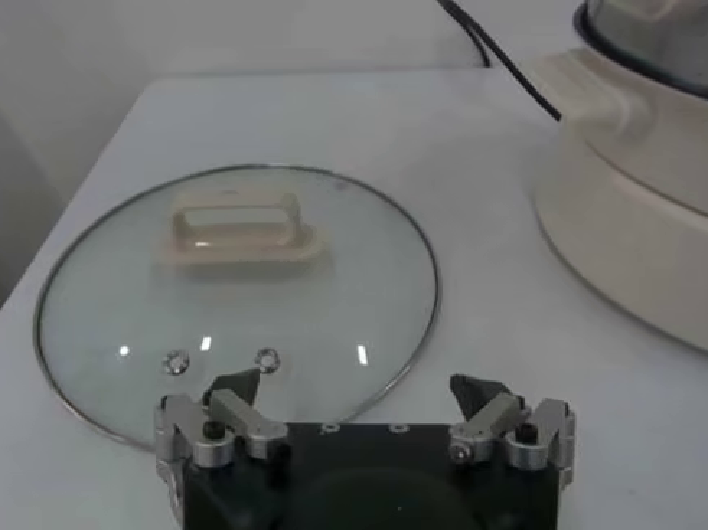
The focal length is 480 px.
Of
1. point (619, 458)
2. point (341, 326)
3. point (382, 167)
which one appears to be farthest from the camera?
point (382, 167)

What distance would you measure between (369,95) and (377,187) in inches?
7.40

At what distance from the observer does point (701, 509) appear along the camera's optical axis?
22.8 cm

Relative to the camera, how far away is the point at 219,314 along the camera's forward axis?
0.301 m

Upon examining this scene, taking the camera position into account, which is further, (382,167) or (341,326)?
(382,167)

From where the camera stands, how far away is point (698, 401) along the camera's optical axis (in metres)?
0.269

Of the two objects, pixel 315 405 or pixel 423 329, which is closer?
pixel 315 405

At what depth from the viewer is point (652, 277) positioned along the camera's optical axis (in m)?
0.284

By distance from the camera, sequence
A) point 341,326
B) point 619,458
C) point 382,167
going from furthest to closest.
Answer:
point 382,167
point 341,326
point 619,458

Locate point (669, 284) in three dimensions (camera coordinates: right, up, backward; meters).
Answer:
(0.180, -0.011, -0.278)

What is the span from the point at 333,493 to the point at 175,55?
0.589 m

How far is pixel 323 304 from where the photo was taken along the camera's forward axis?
308 mm

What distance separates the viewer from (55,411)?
0.254 metres

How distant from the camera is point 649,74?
0.240 m

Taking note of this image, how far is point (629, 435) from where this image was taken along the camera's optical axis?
0.834 ft

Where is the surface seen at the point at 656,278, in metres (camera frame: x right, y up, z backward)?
(0.175, -0.008, -0.282)

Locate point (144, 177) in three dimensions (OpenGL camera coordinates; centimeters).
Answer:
(-19.3, 8.0, -42.7)

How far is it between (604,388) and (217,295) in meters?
0.242

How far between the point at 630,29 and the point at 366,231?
0.653ft

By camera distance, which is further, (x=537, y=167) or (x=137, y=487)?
(x=537, y=167)

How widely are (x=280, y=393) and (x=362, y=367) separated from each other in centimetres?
4.9

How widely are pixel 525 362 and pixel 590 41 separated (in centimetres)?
18.9

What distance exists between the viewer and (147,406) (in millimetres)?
253
